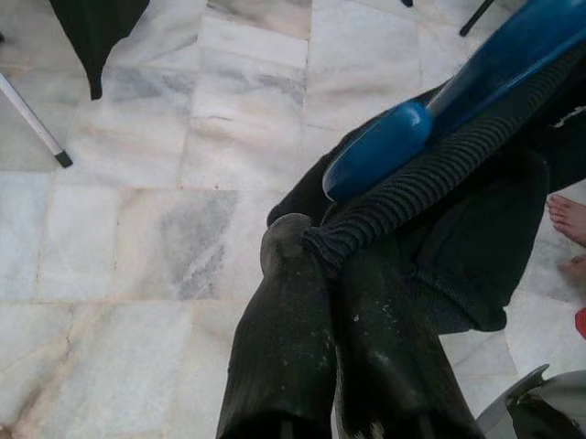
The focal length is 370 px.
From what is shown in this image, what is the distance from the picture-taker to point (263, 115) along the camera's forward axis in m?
0.917

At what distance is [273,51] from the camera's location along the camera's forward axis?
3.299ft

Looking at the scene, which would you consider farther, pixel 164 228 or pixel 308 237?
pixel 164 228

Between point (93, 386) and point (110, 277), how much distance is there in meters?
0.197

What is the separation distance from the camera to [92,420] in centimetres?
64.5

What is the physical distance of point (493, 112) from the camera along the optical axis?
71 millimetres

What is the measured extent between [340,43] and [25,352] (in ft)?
3.386

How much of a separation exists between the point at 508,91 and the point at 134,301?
76.7cm

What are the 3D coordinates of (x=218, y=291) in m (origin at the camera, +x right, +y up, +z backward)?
(-0.157, -0.143, -0.744)

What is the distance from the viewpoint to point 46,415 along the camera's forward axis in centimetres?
64.0

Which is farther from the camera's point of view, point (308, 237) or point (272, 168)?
point (272, 168)

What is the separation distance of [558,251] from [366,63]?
0.674 metres

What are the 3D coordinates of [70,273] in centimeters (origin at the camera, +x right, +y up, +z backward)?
(-44.6, -10.6, -72.8)

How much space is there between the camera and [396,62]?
1035mm

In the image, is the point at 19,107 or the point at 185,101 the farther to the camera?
the point at 185,101

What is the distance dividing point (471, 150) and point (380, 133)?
0.056 feet

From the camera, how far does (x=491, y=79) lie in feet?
0.222

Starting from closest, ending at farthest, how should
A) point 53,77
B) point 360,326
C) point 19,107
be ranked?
1. point 360,326
2. point 19,107
3. point 53,77

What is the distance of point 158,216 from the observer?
790 mm

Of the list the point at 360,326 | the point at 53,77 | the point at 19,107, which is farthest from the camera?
the point at 53,77

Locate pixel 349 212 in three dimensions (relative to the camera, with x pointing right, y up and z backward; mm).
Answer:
(10, 1, -73)

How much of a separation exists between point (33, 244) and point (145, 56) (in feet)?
1.774

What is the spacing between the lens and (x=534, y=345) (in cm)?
76.8
